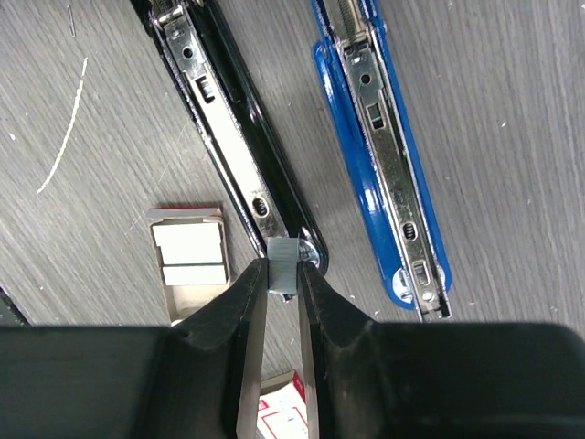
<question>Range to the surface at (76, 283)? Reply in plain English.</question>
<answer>From the viewpoint of this photo, the surface at (76, 283) is 220 mm away.</answer>
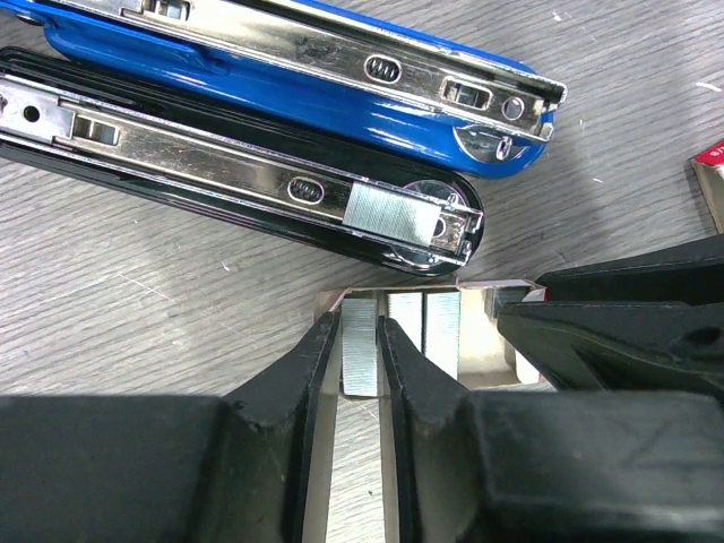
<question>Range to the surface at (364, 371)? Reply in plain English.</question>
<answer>From the viewpoint of this photo, the surface at (364, 371) is 157 mm away.</answer>
